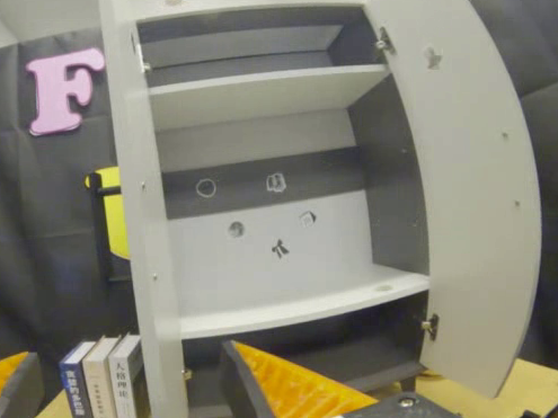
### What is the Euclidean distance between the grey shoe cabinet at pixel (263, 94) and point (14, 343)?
108.9 cm

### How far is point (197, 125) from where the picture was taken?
78.3 cm

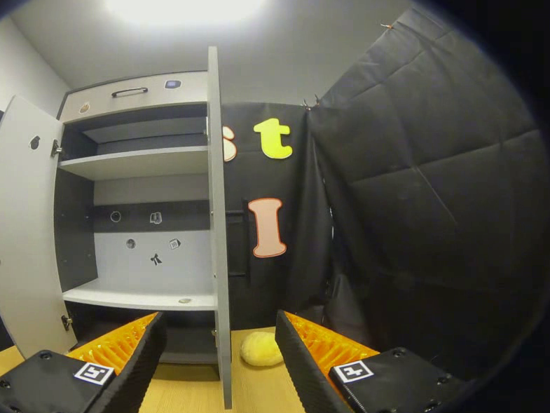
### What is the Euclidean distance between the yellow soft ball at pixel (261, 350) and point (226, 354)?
44.5 cm

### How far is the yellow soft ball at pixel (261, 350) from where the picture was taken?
59.5 cm

